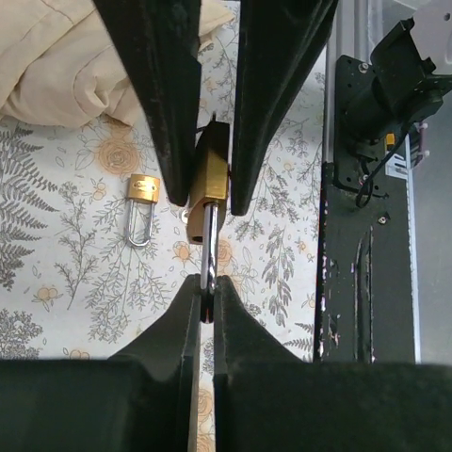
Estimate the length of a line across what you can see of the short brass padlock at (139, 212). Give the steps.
True span ≈ 7.2 cm
Edges: (135, 247), (145, 175)
Span in pixels = √((145 − 135)² + (247 − 175)²) = 73 px
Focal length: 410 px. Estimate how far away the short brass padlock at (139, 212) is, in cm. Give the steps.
Distance from the camera = focal length × true span / span in pixels = 410 × 7.2 / 73 = 40.4 cm
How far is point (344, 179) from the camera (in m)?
0.486
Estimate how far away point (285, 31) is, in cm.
9.8
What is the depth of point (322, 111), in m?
0.522
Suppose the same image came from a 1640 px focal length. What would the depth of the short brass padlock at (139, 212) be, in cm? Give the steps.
Distance from the camera = focal length × true span / span in pixels = 1640 × 7.2 / 73 = 161.8 cm
